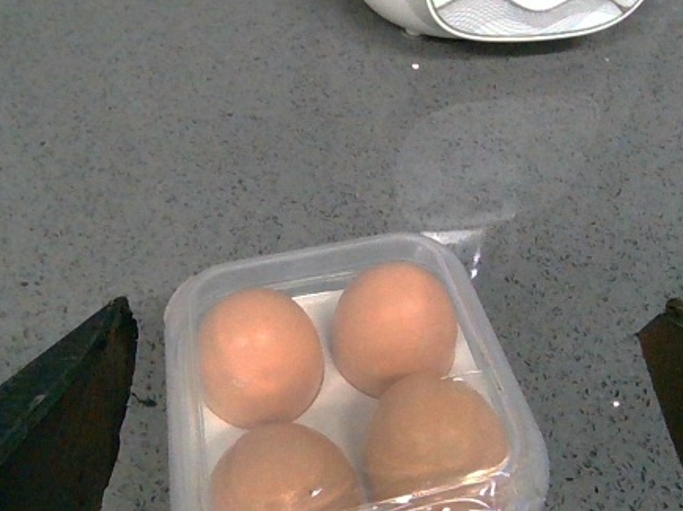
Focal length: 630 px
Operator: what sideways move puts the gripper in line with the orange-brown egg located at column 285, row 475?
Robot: left by 2.0 cm
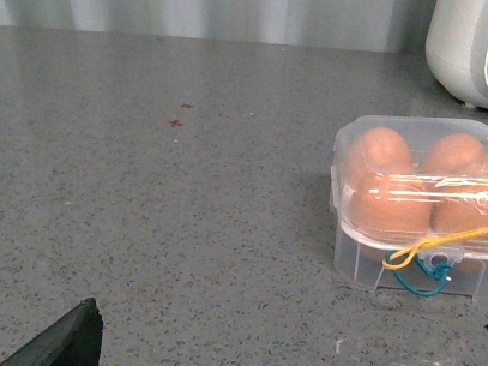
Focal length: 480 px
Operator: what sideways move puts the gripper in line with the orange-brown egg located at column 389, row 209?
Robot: right by 5.8 cm
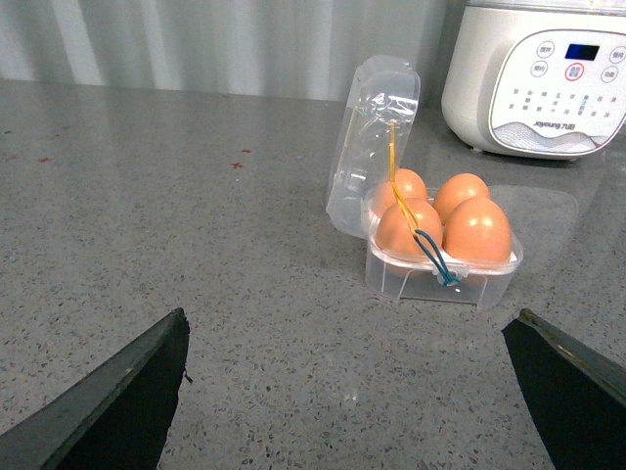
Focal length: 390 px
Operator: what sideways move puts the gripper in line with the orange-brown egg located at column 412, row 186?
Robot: right by 6.1 cm
